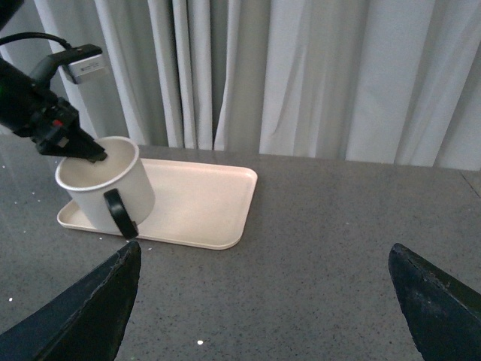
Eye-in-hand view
For alignment with the mug, is a left correction of the hand required?

Yes.

How deep is the mug relative to the fingertips, in the gripper's pointing direction, in centimeters? Tell me briefly.

23.8 centimetres or so.

